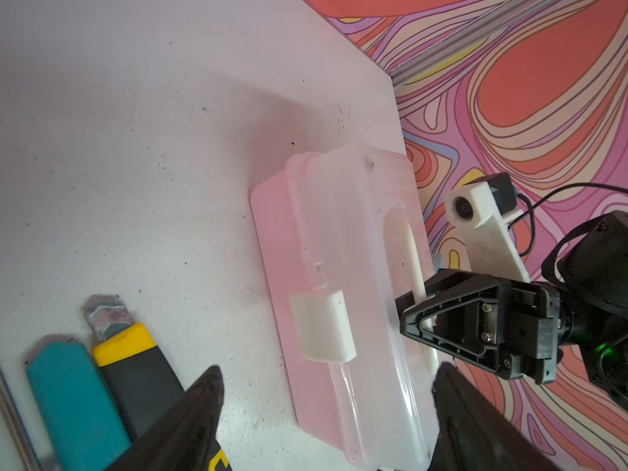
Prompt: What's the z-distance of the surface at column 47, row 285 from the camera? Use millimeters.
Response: It's 162 mm away.

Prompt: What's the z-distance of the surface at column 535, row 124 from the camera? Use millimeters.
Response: It's 556 mm away.

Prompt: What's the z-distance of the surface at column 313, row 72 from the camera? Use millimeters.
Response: It's 410 mm away.

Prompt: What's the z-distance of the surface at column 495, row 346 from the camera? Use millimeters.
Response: It's 192 mm away.

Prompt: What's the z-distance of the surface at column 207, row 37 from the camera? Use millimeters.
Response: It's 271 mm away.

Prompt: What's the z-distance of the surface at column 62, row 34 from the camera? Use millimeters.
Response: It's 184 mm away.

